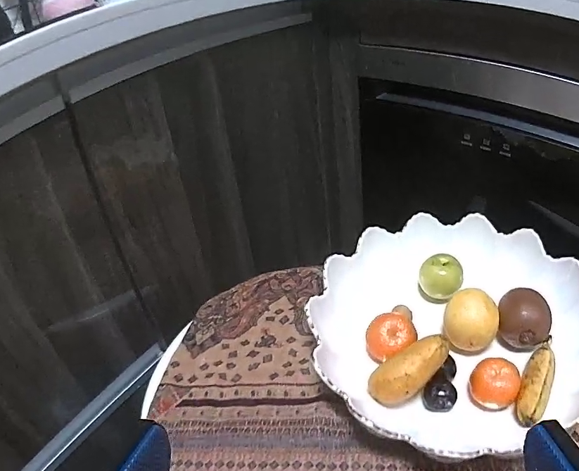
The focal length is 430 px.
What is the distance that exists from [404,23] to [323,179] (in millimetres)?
289

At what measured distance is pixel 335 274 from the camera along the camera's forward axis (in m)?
0.421

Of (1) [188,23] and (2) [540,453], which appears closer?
(2) [540,453]

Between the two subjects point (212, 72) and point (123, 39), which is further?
point (212, 72)

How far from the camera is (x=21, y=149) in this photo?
1.075 feet

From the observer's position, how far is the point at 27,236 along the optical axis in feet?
1.165

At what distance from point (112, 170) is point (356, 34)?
15.02 inches

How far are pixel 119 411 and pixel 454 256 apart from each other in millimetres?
445

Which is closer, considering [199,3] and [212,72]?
[199,3]

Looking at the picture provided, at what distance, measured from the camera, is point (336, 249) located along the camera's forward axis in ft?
2.625

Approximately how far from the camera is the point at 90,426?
17.89 inches

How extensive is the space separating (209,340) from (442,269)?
0.255 metres

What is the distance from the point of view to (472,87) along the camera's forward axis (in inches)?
19.67

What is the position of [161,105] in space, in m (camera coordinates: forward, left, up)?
(0.434, 0.137, 0.139)

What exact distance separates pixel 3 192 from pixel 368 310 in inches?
14.46

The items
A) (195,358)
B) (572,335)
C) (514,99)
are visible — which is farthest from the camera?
(514,99)

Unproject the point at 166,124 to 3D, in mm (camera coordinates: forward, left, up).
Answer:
(446, 134, 122)

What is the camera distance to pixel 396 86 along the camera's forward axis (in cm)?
57.9

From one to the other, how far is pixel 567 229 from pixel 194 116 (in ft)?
1.630

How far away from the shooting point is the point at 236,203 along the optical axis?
22.41 inches

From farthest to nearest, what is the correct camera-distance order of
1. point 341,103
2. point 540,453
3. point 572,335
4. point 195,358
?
point 341,103 > point 195,358 > point 572,335 > point 540,453

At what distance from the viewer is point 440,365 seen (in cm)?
33.5

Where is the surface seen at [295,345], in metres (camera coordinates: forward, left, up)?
(0.431, -0.006, -0.111)
